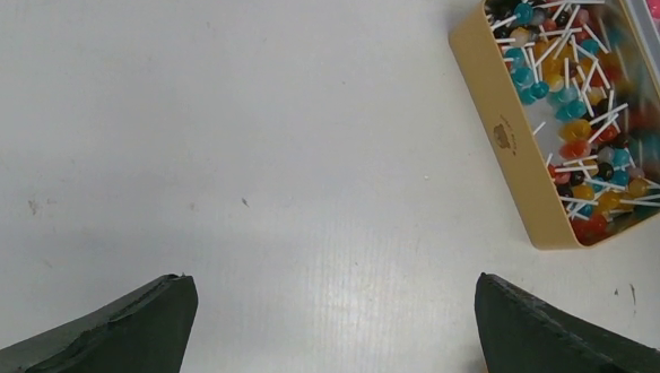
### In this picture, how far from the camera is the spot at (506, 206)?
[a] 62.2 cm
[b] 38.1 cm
b

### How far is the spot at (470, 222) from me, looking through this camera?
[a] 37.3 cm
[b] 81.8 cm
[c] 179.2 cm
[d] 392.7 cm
a

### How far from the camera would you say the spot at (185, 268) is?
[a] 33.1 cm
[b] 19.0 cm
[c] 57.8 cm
a

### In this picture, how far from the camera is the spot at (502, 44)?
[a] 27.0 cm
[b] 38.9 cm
b

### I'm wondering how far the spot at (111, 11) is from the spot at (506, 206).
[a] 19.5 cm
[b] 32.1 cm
b

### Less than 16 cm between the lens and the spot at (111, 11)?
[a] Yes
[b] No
b

